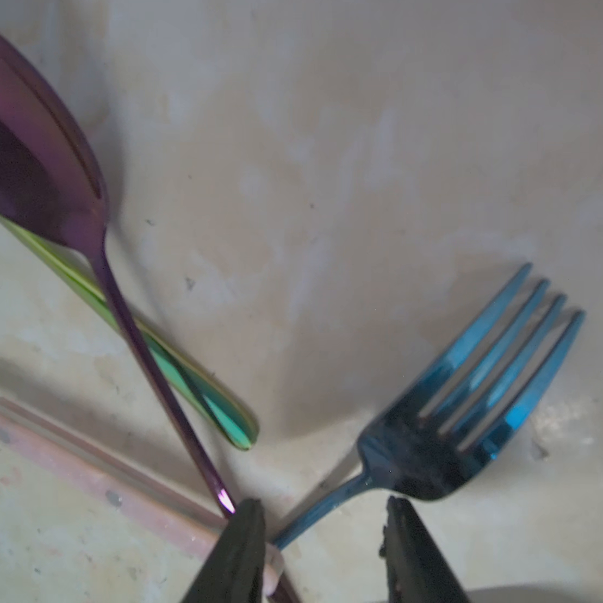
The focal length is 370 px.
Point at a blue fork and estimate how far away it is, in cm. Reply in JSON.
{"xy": [425, 452], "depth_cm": 8.9}
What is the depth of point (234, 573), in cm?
6.6
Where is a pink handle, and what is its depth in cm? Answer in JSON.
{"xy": [120, 486], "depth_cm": 12.1}
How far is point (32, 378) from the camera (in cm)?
13.1
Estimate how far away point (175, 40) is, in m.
0.09
